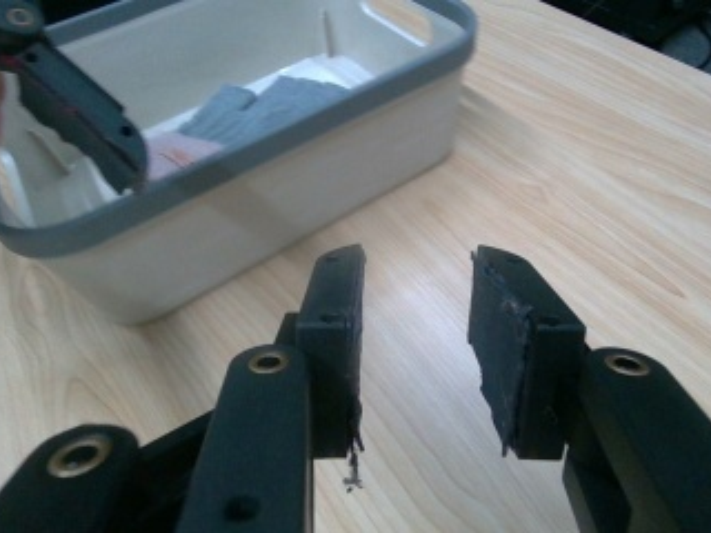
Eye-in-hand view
**Question:** Report the depth value at the spot at pixel (41, 56). Use a full sentence.
**Answer:** The z-distance from the camera to the spot at pixel (41, 56) is 0.12 meters.

**Question:** Let me know the depth of the spot at pixel (281, 236). Use a full sentence.
**Answer:** The distance from the camera to the spot at pixel (281, 236) is 0.28 meters.

**Question:** How long would a straight line from the spot at pixel (41, 56) to the spot at pixel (281, 236) be? Use a full sentence.
**Answer:** The spot at pixel (281, 236) lies at a distance from the spot at pixel (41, 56) of about 0.17 meters.

**Question:** Are the camera and the spot at pixel (187, 258) more than 0.14 meters apart?
**Answer:** Yes

**Question:** Quick one: depth of the spot at pixel (601, 300)? Use a full sentence.
**Answer:** The distance between the camera and the spot at pixel (601, 300) comes out to 0.25 meters.

**Question:** Say how much deeper the spot at pixel (627, 72) sits than the spot at pixel (154, 469). Use a full sentence.
**Answer:** Measured from the camera, the spot at pixel (627, 72) sits behind the spot at pixel (154, 469) by 0.31 meters.

